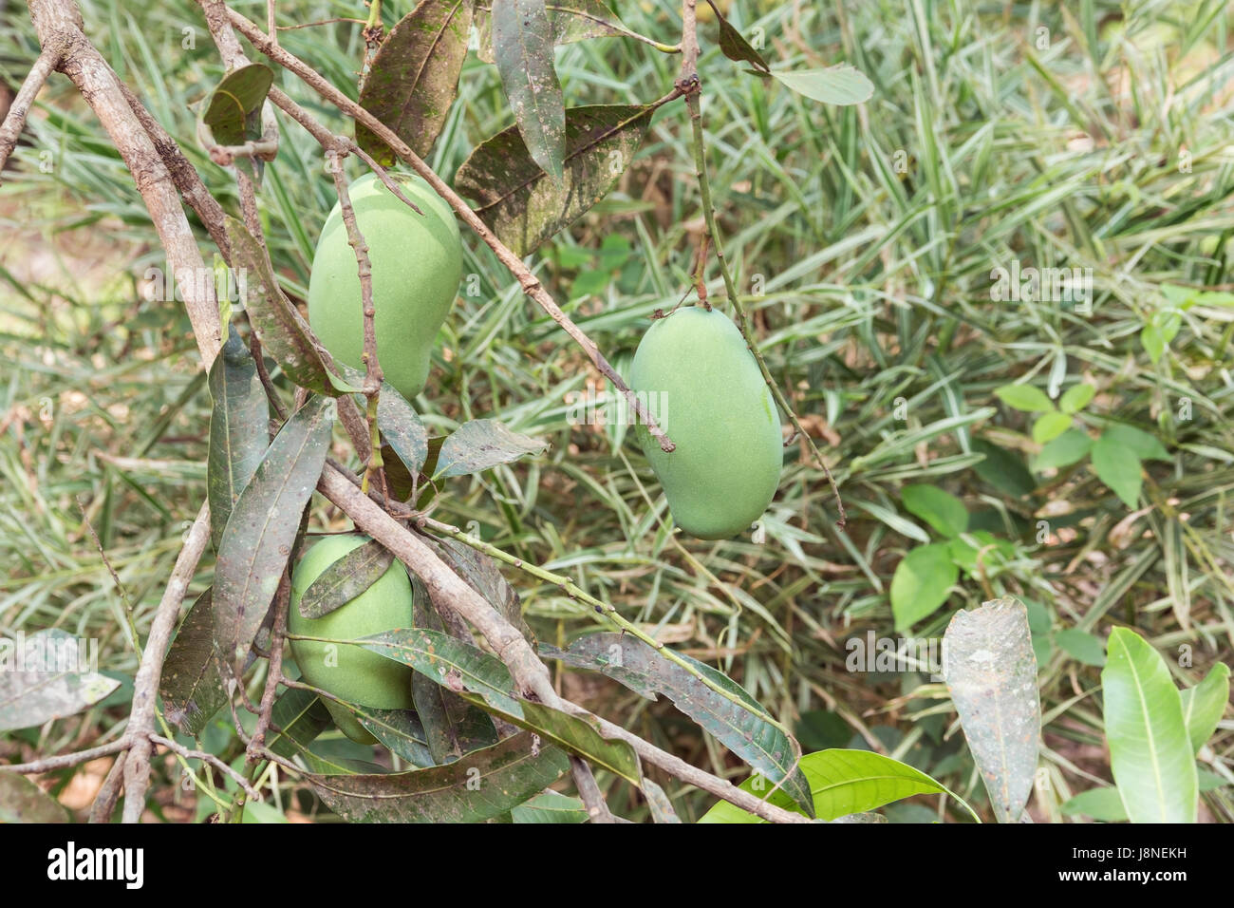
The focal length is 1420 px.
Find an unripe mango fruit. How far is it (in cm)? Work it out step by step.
Pixel: (708, 423)
Opposite edges: (682, 309), (736, 534)
Apparent size = sqrt((736 - 682)**2 + (534 - 309)**2) = 231 px
Actual size ~ 12.7 cm
Depth = focal length * actual size / apparent size = 1420 * 12.7 / 231 = 78.1 cm
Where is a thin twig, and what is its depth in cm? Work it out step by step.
Pixel: (153, 668)
Opposite edges: (123, 821), (202, 504)
Apparent size = sqrt((202 - 123)**2 + (821 - 504)**2) = 327 px
Actual size ~ 14.9 cm
Depth = focal length * actual size / apparent size = 1420 * 14.9 / 327 = 64.7 cm
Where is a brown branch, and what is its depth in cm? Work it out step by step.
Pixel: (458, 208)
Opposite edges: (202, 0), (673, 444)
Apparent size = sqrt((673 - 202)**2 + (444 - 0)**2) = 647 px
Actual size ~ 34.1 cm
Depth = focal length * actual size / apparent size = 1420 * 34.1 / 647 = 74.8 cm
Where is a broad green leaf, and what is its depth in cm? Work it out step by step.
Pixel: (501, 694)
Opposite edges: (363, 637), (640, 771)
Apparent size = sqrt((640 - 363)**2 + (771 - 637)**2) = 308 px
Actual size ~ 15.1 cm
Depth = focal length * actual size / apparent size = 1420 * 15.1 / 308 = 69.6 cm
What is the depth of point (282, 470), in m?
0.723
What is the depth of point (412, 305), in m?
0.799
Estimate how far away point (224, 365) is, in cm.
74.4
